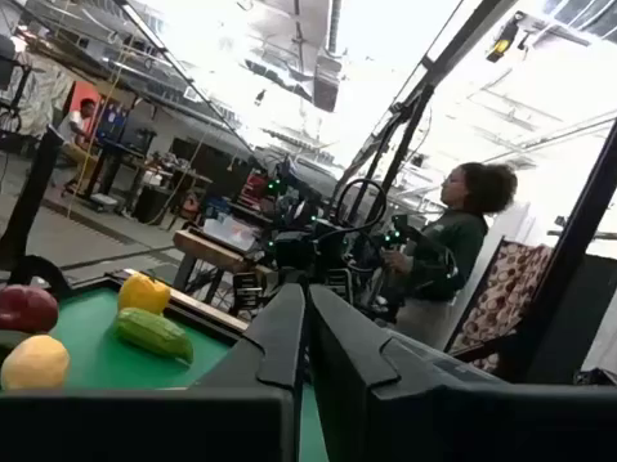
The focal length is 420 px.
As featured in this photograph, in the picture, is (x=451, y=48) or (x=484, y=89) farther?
(x=484, y=89)

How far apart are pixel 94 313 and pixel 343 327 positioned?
0.649 meters

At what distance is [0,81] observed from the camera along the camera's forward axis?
3.162 m

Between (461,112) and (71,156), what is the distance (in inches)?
182.35

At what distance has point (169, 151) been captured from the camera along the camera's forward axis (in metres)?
5.587

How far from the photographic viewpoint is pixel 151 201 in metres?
5.658

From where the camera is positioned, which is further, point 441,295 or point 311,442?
point 441,295

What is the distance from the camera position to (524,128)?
175.95 inches

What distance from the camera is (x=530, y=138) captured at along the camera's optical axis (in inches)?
181.88

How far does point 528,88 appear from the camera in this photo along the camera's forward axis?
4.025 m

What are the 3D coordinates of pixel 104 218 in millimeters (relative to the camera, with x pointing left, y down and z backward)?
(2641, -167, -5191)

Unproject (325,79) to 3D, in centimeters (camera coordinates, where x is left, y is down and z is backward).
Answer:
(-19.2, -184.3, -511.2)

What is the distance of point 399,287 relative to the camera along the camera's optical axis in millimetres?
2020

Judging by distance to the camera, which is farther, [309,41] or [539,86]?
[309,41]

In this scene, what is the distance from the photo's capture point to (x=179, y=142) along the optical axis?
5.596 metres

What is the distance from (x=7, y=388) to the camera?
1.140 ft

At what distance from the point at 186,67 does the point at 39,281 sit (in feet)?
17.857

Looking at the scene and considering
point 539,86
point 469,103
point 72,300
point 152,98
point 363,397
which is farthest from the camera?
point 152,98

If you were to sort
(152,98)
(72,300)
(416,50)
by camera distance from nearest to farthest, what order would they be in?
(72,300) → (416,50) → (152,98)

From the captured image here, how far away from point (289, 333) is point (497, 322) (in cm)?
443.0

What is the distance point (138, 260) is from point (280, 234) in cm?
390.5

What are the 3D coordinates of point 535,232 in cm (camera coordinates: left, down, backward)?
(-247.7, 1.6, -480.9)

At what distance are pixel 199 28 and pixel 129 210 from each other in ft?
8.413
